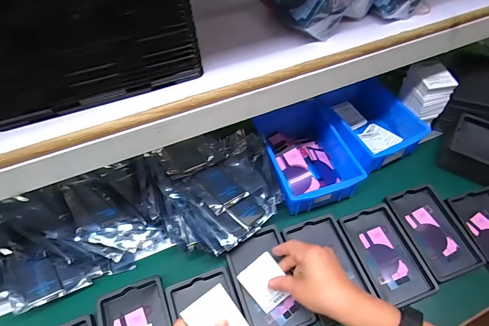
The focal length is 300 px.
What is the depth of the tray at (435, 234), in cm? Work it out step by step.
Opposite edges: (408, 189), (462, 273)
True size ~ 16.7 cm
Size in the image = sqrt((462 - 408)**2 + (273 - 189)**2) = 100 px
Depth = focal length * true size / size in the image = 300 * 16.7 / 100 = 50.1 cm
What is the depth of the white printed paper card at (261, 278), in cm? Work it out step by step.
Opposite edges: (251, 263), (282, 301)
True size ~ 7.2 cm
Size in the image = sqrt((282 - 251)**2 + (301 - 263)**2) = 49 px
Depth = focal length * true size / size in the image = 300 * 7.2 / 49 = 44.1 cm
